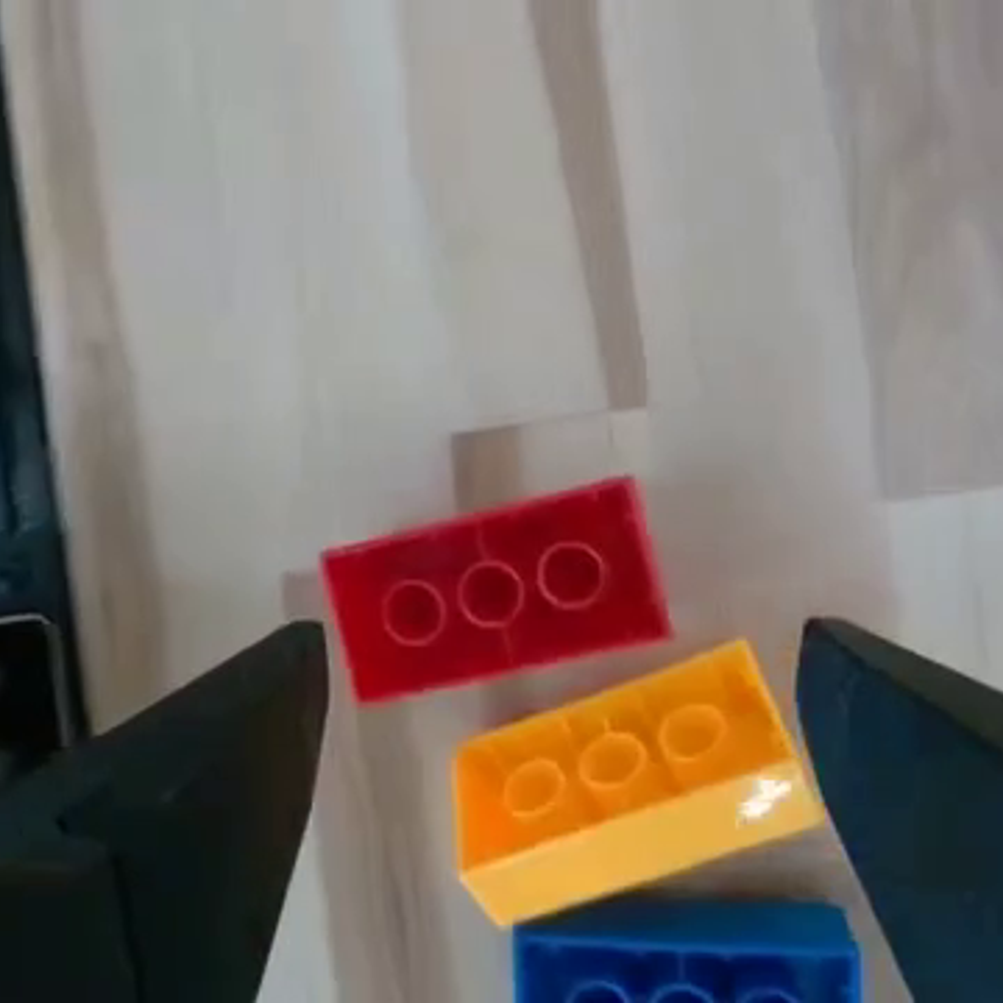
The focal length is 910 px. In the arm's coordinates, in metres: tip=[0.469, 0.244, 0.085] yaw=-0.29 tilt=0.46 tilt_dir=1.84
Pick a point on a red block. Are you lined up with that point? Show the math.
Red block: pixel (502, 589)
Where the gripper would land: (625, 614)
Gap right in the picture ≈ -0.023 m
Gap up in the picture ≈ 0.005 m
Picture right, in the arm's axes = (cos(yaw), sin(yaw)) = (cos(-0.29), sin(-0.29)) = (0.958, -0.286)
Picture up, in the arm's axes = (-sin(yaw), cos(yaw)) = (0.286, 0.958)
Move = gap right * picture right + gap up * picture up = -0.023 * (0.958, -0.286) + 0.005 * (0.286, 0.958) = (-0.021, 0.011) m
Target = tip + move = (0.469, 0.244) + (-0.021, 0.011) = (0.448, 0.255) m
Distance to move = sqrt((-0.021)^2 + 0.011^2) = 0.024 m
Lined up (within 0.02 m)? 0.024 >= 0.02, so no
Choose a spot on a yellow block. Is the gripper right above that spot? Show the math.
Yellow block: pixel (639, 781)
Where the gripper would land: (625, 614)
Gap right in the picture ≈ 0.003 m
Gap up in the picture ≈ -0.031 m
Picture right, in the arm's axes = (cos(yaw), sin(yaw)) = (cos(-0.29), sin(-0.29)) = (0.958, -0.286)
Picture up, in the arm's axes = (-sin(yaw), cos(yaw)) = (0.286, 0.958)
Move = gap right * picture right + gap up * picture up = 0.003 * (0.958, -0.286) + (-0.031) * (0.286, 0.958) = (-0.006, -0.031) m
Target = tip + move = (0.469, 0.244) + (-0.006, -0.031) = (0.463, 0.213) m
Distance to move = sqrt((-0.006)^2 + (-0.031)^2) = 0.032 m
Lined up (within 0.02 m)? 0.032 >= 0.02, so no
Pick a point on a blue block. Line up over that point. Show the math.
Blue block: pixel (631, 948)
Where the gripper would land: (625, 614)
Gap right in the picture ≈ 0.001 m
Gap up in the picture ≈ -0.063 m
Picture right, in the arm's axes = (cos(yaw), sin(yaw)) = (cos(-0.29), sin(-0.29)) = (0.958, -0.286)
Picture up, in the arm's axes = (-sin(yaw), cos(yaw)) = (0.286, 0.958)
Move = gap right * picture right + gap up * picture up = 0.001 * (0.958, -0.286) + (-0.063) * (0.286, 0.958) = (-0.017, -0.061) m
Target = tip + move = (0.469, 0.244) + (-0.017, -0.061) = (0.452, 0.183) m
Distance to move = sqrt((-0.017)^2 + (-0.061)^2) = 0.063 m
Already lined up (within 0.02 m)? 0.063 >= 0.02, so no
